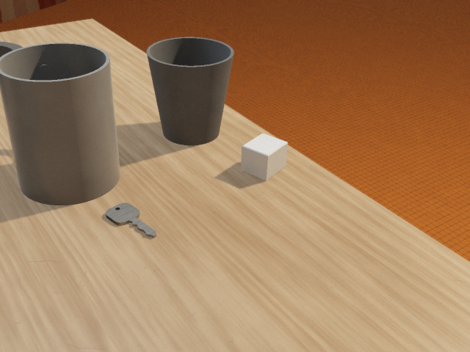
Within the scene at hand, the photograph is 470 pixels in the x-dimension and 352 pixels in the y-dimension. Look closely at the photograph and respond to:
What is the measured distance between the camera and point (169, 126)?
0.571 m

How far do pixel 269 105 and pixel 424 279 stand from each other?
99.22 inches

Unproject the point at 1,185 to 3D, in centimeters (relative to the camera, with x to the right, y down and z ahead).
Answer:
(-21.1, 0.9, 50.3)

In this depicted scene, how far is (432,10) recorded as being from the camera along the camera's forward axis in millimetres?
4583

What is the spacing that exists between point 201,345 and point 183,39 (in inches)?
13.62

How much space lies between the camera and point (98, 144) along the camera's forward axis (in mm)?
469

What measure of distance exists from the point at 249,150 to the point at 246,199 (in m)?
0.051

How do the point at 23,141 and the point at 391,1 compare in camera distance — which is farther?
the point at 391,1

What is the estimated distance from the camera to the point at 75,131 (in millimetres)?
448

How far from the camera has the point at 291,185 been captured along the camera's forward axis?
0.519 metres

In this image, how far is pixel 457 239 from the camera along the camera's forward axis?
1.990 meters

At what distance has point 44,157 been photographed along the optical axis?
17.91 inches

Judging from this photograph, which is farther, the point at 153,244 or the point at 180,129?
the point at 180,129

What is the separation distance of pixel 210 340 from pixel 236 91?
2744 mm

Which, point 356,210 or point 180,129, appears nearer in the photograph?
point 356,210

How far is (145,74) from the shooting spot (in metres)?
0.738

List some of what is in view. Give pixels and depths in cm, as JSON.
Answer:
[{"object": "block", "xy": [264, 156], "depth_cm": 51.3}, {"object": "cup", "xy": [190, 86], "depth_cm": 53.3}]

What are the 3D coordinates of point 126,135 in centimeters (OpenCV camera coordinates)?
(-11.6, -4.3, 59.2)
